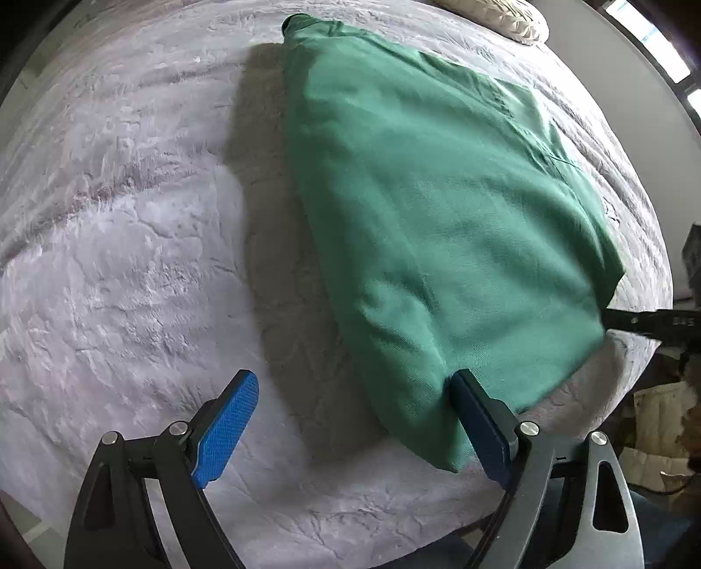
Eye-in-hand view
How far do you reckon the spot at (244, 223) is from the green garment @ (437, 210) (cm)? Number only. 11.2
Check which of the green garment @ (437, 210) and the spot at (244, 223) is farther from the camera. spot at (244, 223)
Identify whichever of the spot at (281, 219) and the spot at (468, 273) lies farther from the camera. spot at (281, 219)
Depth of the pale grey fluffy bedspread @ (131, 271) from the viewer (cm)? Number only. 12.8
